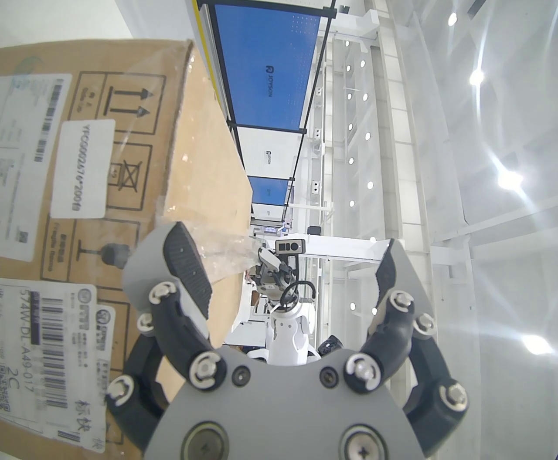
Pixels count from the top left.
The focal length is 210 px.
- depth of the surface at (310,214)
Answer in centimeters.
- approximately 658.6 centimeters
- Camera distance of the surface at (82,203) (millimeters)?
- approximately 95 millimeters
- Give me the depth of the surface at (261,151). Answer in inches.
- approximately 137.6 inches
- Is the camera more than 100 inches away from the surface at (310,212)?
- yes
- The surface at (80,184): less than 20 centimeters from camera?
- yes
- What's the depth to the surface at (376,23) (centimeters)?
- approximately 529.1 centimeters
